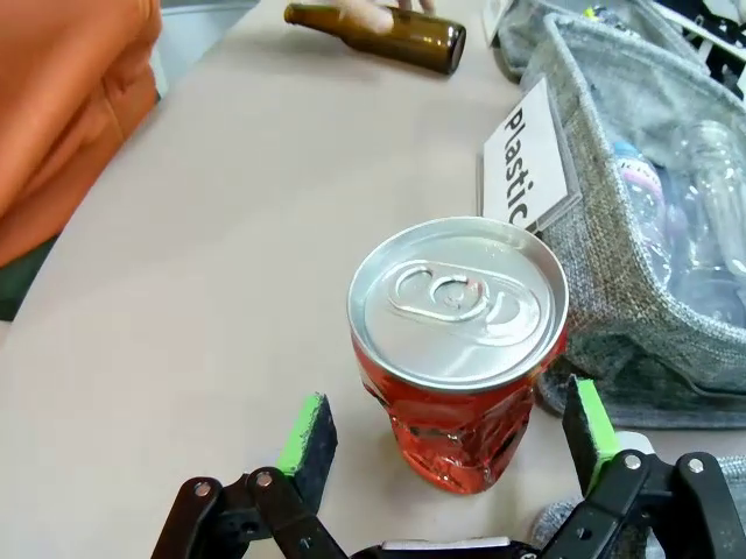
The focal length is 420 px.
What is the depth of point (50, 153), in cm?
24.6
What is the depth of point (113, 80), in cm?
27.6
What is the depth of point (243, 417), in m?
0.192
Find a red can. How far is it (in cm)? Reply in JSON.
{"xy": [457, 351], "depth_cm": 8.7}
